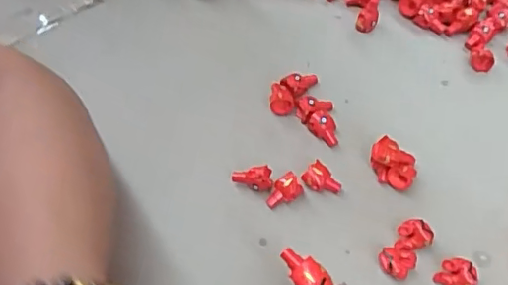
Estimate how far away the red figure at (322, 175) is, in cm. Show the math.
Edges: (309, 164), (339, 193)
Real size ≈ 2.7 cm
Size in pixels = √((339 - 309)² + (193 - 164)²) = 42 px
Focal length ≈ 560 px
Distance = focal length · real size / size in pixels = 560 · 2.7 / 42 = 36.0 cm
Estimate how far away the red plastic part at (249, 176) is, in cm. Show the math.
Edges: (231, 181), (271, 176)
Real size ≈ 2.6 cm
Size in pixels = √((271 - 231)² + (181 - 176)²) = 40 px
Distance = focal length · real size / size in pixels = 560 · 2.6 / 40 = 36.4 cm
